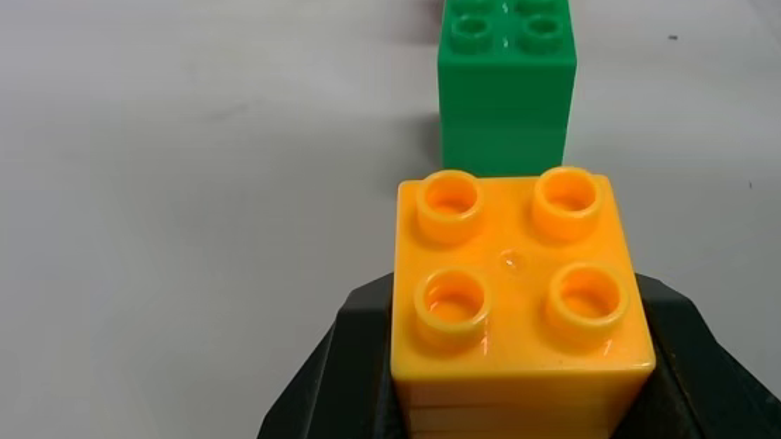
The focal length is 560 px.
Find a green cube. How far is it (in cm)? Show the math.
Location: (508, 45)
Edge pixels: (439, 78), (573, 78)
Span in pixels = 573 - 439 = 134 px
Real span ≈ 3.0 cm
Distance = focal length * real span / span in pixels = 560 * 3.0 / 134 = 12.5 cm
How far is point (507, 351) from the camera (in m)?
0.068
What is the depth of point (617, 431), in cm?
8.0
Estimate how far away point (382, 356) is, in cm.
6.8
